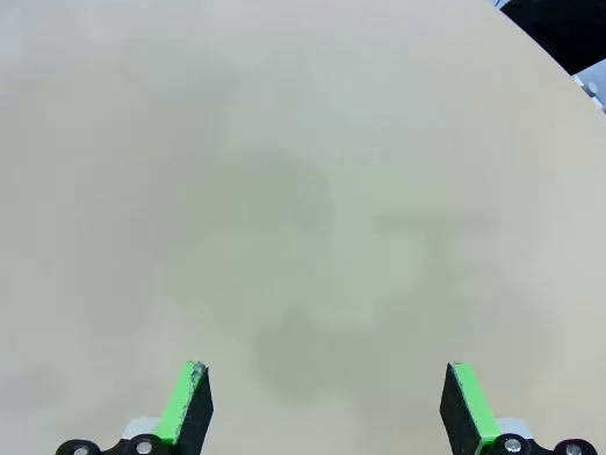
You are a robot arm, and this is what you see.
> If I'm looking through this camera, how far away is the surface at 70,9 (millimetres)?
268mm
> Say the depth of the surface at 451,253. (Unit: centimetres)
27.1cm
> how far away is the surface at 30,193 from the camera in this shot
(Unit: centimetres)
24.1cm
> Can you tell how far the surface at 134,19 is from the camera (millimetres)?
273mm
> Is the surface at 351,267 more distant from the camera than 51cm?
no
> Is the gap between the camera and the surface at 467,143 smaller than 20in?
yes
